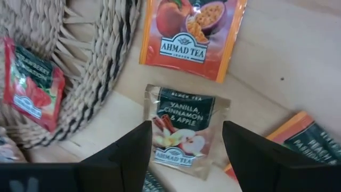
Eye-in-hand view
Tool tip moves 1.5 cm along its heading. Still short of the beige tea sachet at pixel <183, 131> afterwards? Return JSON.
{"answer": true}
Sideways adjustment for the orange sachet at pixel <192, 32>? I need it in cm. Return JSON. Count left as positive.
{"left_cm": -0.4}
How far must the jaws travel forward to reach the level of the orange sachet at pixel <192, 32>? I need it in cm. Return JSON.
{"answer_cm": 3.0}
